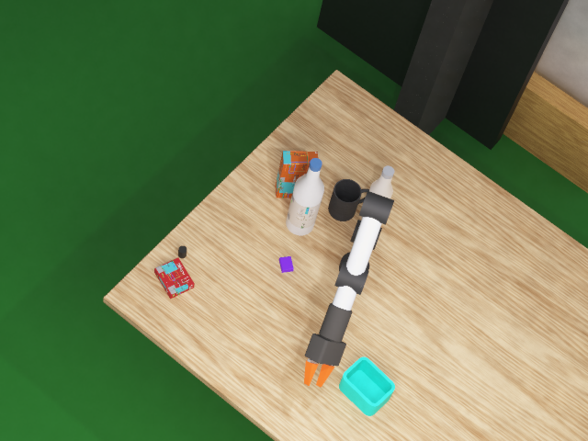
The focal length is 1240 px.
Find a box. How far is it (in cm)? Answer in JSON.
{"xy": [291, 171], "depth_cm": 321.0}
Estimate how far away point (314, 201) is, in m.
3.13
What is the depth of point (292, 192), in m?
3.30
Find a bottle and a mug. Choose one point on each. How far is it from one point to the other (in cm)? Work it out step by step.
Bottle: at (306, 200), depth: about 312.1 cm
Mug: at (345, 199), depth: about 334.5 cm
Offset across the image: about 10.9 cm
Depth offset = 334.5 - 312.1 = 22.4 cm
Distance = sqrt(offset across the image^2 + depth offset^2) = sqrt(10.9^2 + 22.4^2) = 24.9 cm
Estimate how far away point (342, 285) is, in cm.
281.1
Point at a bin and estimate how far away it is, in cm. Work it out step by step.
Position in the image: (367, 386)
Opposite edges: (349, 368), (384, 403)
Size in pixels = sqrt((384 - 349)^2 + (403 - 368)^2) = 49 px
Physical size: about 12.7 cm
Distance from the camera = focal length * physical size / size in pixels = 1240 * 12.7 / 49 = 321.4 cm
